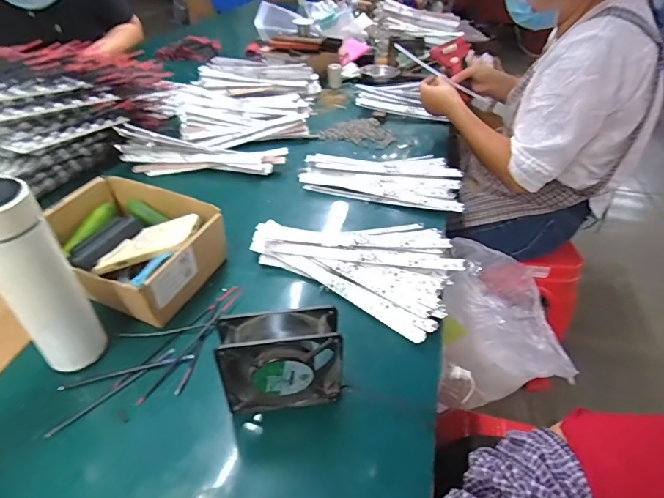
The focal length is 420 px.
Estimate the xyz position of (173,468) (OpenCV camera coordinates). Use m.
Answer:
(-0.152, 0.211, 0.400)

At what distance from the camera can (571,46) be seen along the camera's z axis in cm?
74.0

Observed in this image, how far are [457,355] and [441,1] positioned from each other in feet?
6.356

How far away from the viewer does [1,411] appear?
439 mm

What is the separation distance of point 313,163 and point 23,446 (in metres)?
0.600

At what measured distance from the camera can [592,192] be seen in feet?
2.900

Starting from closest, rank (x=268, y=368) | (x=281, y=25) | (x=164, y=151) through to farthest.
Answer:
(x=268, y=368), (x=164, y=151), (x=281, y=25)

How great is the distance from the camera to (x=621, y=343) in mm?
1402

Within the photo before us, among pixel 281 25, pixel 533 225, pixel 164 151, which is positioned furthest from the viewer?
pixel 281 25

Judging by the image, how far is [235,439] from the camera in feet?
1.389

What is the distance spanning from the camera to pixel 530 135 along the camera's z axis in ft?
2.651

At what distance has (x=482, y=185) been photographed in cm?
99.7

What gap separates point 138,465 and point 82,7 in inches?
54.81

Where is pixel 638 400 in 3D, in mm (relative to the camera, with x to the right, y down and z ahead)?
(995, 493, 1349)

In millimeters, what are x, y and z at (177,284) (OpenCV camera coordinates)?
(-199, 46, 536)

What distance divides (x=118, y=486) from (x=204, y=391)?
0.114 m

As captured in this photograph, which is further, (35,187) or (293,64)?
(293,64)

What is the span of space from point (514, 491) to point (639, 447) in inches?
3.82

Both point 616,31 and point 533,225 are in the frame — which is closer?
point 616,31

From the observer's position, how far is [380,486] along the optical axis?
392 millimetres

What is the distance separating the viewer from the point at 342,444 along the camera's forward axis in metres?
0.425

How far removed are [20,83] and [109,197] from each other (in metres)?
0.273
